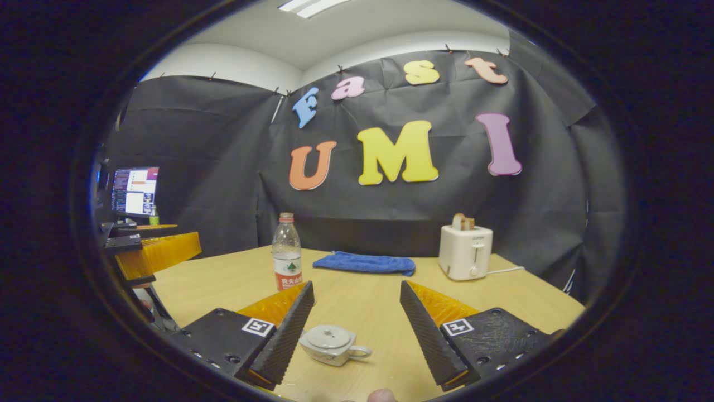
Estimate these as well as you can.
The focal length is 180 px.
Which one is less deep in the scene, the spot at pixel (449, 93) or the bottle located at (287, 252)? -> bottle located at (287, 252)
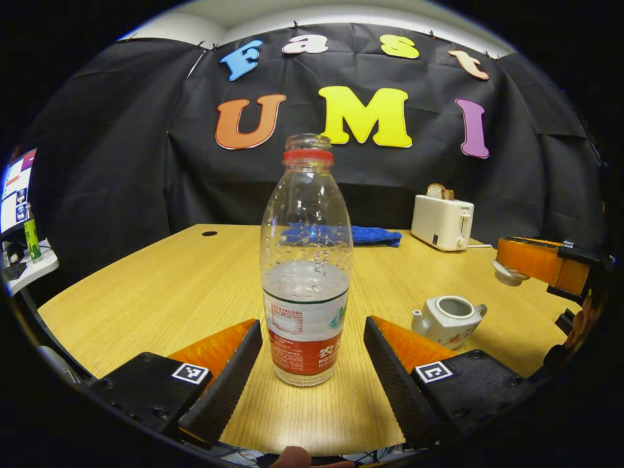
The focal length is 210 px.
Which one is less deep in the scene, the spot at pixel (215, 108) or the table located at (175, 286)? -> table located at (175, 286)
